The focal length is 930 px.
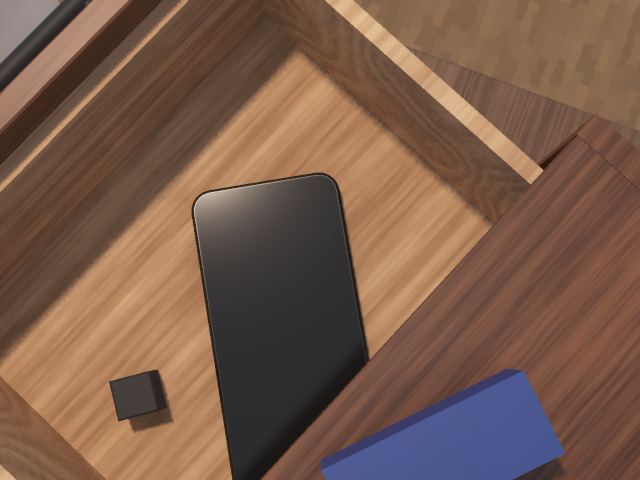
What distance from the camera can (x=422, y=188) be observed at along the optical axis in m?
0.478

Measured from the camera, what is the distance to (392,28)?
5.010 ft

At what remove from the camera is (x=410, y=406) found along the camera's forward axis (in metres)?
0.335

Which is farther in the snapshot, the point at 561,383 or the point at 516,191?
the point at 516,191

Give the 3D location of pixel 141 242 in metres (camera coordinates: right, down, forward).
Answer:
(-0.091, 0.001, 0.475)

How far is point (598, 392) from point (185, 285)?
0.219 m

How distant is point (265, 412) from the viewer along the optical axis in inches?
17.97

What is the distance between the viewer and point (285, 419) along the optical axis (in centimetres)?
45.6

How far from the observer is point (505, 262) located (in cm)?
34.1

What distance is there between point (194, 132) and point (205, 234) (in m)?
0.055

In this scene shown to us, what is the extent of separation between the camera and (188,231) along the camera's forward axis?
47.5 centimetres

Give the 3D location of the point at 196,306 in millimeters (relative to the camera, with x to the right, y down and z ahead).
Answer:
(-63, 34, 471)

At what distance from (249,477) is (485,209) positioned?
17.7 cm

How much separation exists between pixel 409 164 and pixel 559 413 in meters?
0.181

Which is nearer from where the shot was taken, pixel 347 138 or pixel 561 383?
pixel 561 383

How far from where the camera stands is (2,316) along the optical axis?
470 millimetres

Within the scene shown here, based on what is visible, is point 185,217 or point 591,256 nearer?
point 591,256

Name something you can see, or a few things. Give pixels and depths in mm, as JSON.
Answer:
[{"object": "block", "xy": [138, 395], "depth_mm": 443}]
